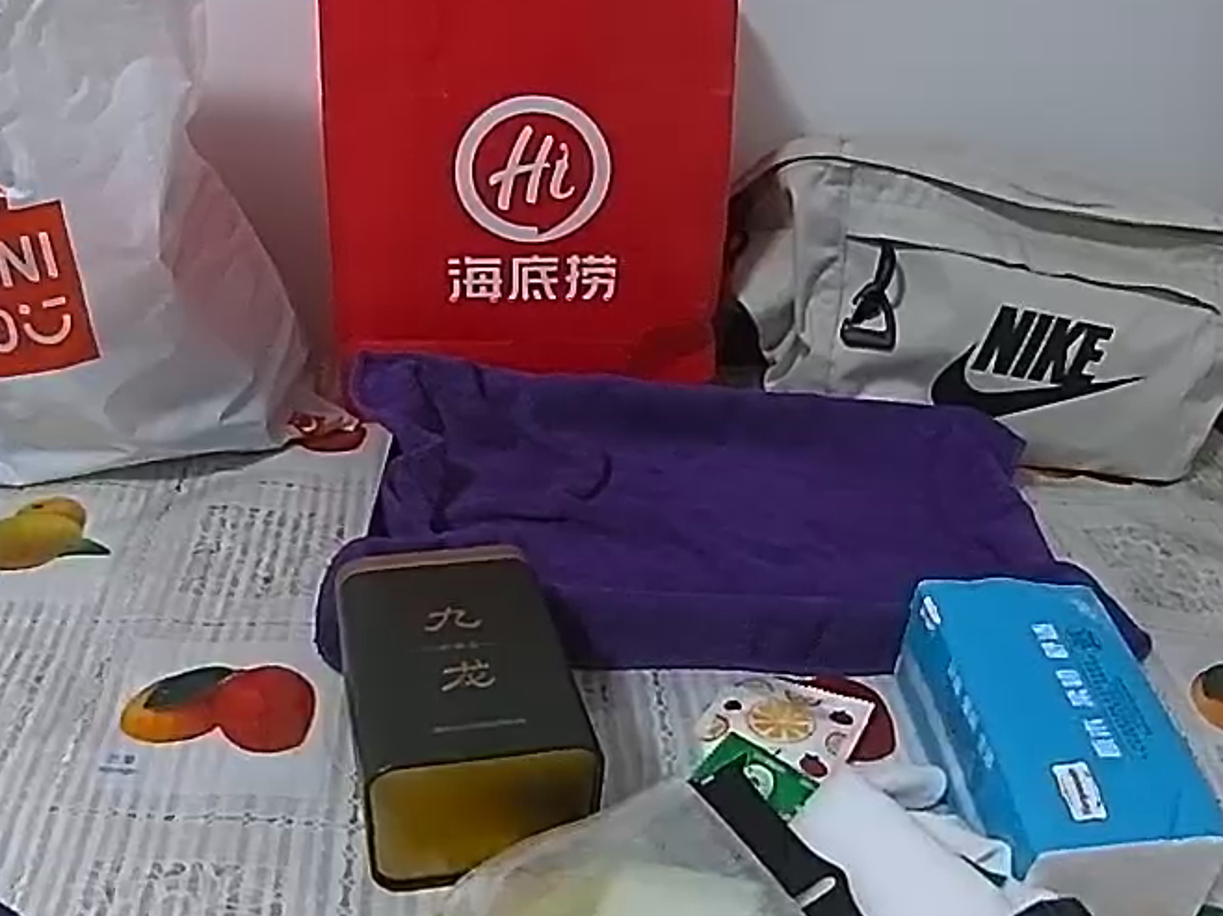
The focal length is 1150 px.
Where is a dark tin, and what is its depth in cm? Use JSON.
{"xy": [474, 714], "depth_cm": 38.0}
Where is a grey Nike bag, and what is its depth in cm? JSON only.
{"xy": [995, 314], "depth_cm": 62.1}
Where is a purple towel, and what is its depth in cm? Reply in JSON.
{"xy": [707, 500], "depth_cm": 60.8}
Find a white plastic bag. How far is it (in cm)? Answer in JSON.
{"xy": [38, 203], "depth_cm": 49.0}
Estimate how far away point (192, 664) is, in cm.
49.1
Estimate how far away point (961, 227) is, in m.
0.619
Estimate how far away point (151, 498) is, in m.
0.600
